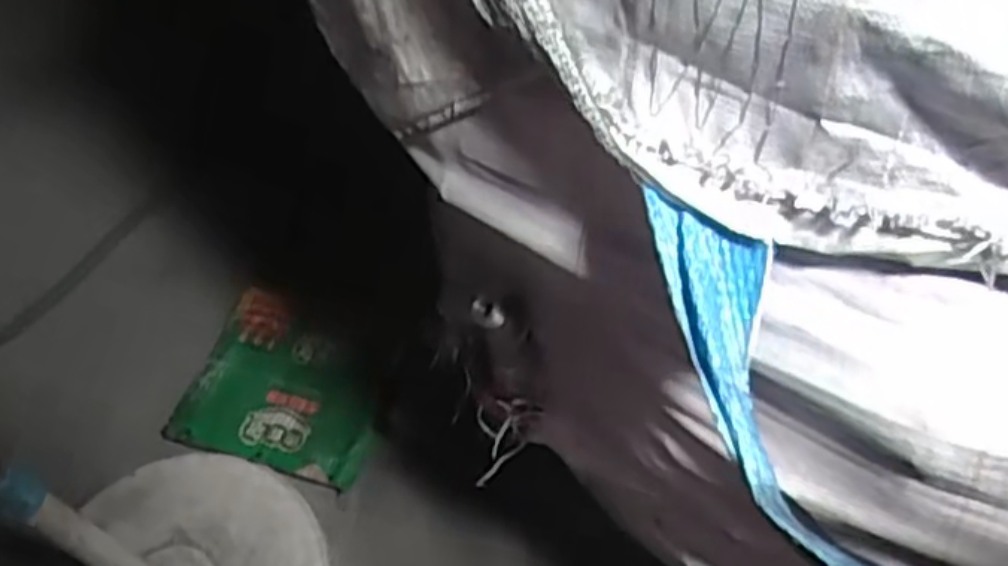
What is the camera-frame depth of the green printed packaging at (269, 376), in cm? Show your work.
Edge pixels: (208, 357), (368, 450)
Actual span parallel to the image plane ≈ 26.8 cm
Span in pixels = sqrt((368 - 208)^2 + (450 - 357)^2) = 185 px
Focal length ≈ 930 px
Depth = focal length * actual span / span in pixels = 930 * 26.8 / 185 = 134.7 cm
